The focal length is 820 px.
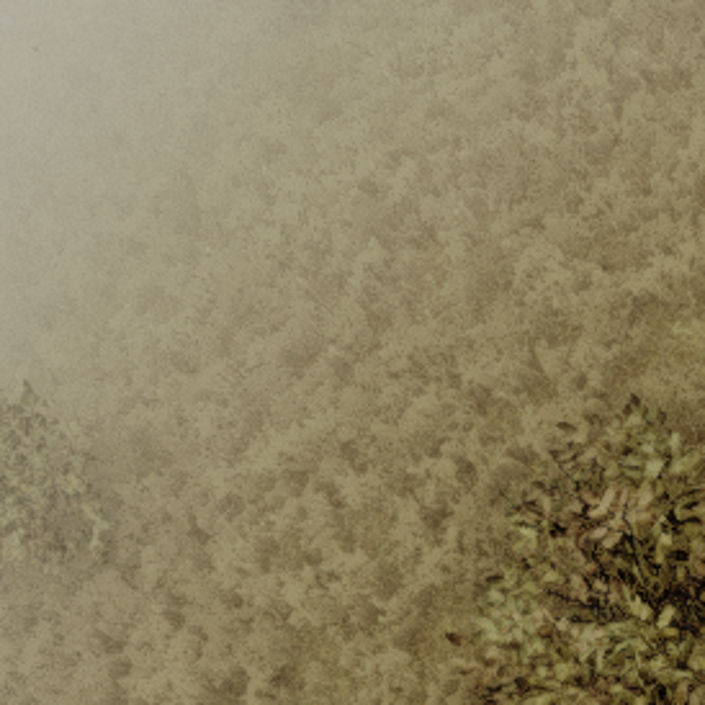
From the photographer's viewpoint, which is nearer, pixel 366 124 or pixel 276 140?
pixel 366 124

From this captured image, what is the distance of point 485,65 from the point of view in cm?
1037

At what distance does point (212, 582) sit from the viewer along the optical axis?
8291 millimetres

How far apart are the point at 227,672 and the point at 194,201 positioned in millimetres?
7566

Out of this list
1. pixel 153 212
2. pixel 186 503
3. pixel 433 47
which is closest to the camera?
pixel 186 503

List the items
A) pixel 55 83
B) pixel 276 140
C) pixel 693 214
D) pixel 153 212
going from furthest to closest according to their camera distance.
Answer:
pixel 55 83, pixel 153 212, pixel 276 140, pixel 693 214

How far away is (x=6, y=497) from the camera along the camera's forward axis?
9138 millimetres

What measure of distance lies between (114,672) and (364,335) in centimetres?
466

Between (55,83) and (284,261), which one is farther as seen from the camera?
(55,83)

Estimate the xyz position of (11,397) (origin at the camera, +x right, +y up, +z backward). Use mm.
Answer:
(-5262, -807, -13264)

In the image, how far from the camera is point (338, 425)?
8.68 metres

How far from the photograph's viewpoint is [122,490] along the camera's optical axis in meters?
9.91

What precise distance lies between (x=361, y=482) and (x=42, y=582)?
5104mm

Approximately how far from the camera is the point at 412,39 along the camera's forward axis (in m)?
11.2

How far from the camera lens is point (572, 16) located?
9728mm

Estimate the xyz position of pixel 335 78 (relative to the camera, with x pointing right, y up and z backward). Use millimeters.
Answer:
(-178, 3586, -11899)

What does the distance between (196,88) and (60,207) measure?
311cm

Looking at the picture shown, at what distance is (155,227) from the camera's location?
43.5 feet

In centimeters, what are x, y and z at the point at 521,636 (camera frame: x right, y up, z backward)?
(84, -142, -386)

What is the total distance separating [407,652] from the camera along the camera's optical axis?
6.83 m

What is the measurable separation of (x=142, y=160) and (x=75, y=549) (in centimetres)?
674

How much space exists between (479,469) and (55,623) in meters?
6.25

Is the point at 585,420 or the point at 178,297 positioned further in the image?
the point at 178,297
